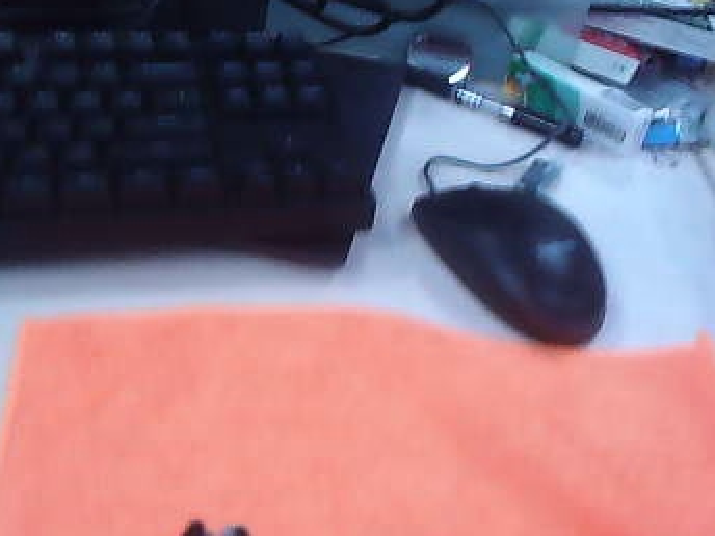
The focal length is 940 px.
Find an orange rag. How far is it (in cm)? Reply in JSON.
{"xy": [445, 491], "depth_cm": 34.0}
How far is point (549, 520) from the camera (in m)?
0.34
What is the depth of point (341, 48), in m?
0.60
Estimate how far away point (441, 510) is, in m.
0.33
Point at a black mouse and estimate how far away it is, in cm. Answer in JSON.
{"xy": [520, 252], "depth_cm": 41.6}
